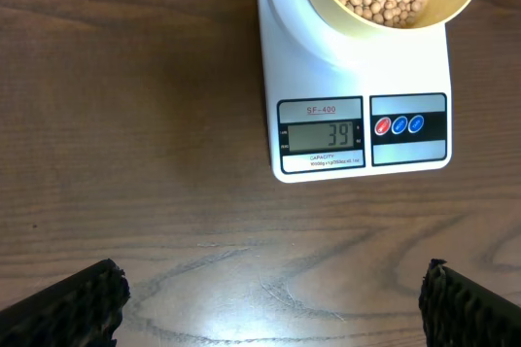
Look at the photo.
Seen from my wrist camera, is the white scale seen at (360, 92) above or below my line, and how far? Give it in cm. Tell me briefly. Just 2.0 cm up.
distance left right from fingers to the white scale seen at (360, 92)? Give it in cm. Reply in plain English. 6.4 cm right to line up with the white scale seen at (360, 92).
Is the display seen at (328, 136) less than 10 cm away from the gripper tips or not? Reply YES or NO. NO
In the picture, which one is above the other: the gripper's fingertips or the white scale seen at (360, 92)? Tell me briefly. The white scale seen at (360, 92) appears above the gripper's fingertips in the picture.
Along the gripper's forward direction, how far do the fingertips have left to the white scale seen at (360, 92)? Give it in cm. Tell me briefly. Still 17.5 cm.
